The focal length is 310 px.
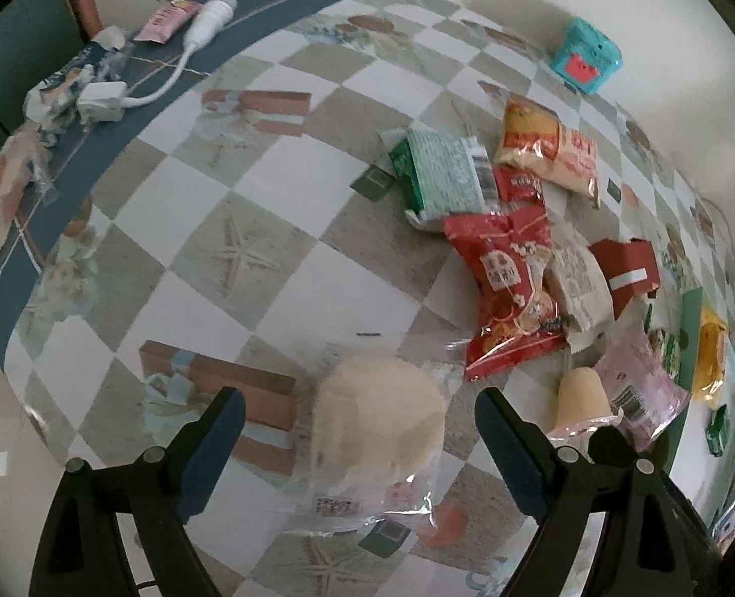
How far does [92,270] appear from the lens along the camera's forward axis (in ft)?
0.473

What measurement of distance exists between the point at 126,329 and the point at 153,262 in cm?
4.4

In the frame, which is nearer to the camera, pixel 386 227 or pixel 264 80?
pixel 386 227

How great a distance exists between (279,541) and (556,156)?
0.298 metres

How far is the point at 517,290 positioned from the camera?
0.128 metres

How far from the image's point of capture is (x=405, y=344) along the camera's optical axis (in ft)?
0.522

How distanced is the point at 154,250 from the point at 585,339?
0.269m

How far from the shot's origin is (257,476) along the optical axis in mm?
131

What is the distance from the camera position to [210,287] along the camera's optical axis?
0.153 m

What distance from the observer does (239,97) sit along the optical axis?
191 mm

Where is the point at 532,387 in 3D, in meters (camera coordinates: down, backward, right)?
(0.053, -0.162, 0.100)

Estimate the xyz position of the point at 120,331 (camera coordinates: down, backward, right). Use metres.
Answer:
(0.019, -0.139, -0.145)

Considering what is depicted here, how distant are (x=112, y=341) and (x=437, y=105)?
0.929 feet

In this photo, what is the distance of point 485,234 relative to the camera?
141mm

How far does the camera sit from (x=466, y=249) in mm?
142

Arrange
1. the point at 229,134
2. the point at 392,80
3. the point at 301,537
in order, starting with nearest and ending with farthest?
the point at 301,537, the point at 229,134, the point at 392,80

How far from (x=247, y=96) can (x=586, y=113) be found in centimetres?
36.7

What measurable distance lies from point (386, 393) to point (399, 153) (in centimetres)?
13.3

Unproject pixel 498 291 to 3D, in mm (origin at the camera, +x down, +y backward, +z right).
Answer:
(-4, -136, 61)

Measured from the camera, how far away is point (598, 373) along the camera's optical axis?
0.506 feet

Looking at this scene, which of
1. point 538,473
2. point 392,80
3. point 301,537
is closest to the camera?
point 538,473

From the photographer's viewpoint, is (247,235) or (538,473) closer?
(538,473)

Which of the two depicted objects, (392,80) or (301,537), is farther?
(392,80)
